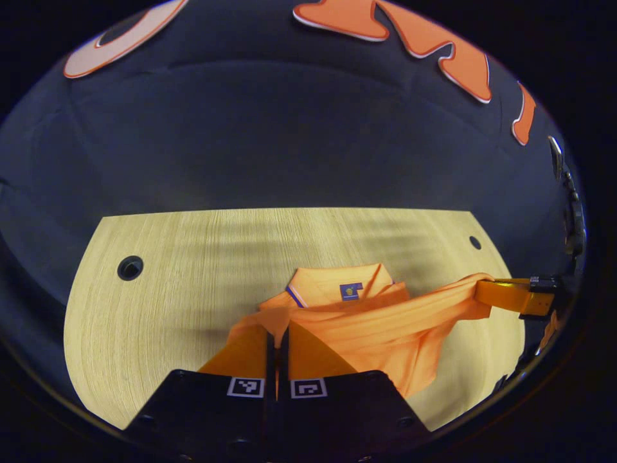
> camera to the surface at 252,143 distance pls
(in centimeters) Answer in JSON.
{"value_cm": 28.1}
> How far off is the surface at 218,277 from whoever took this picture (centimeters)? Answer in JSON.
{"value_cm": 30.0}
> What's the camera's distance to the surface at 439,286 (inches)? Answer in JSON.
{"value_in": 13.5}
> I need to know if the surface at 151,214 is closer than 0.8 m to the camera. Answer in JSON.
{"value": true}
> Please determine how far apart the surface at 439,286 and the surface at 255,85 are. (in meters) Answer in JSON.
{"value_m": 0.493}
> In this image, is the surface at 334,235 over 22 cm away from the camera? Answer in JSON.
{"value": true}
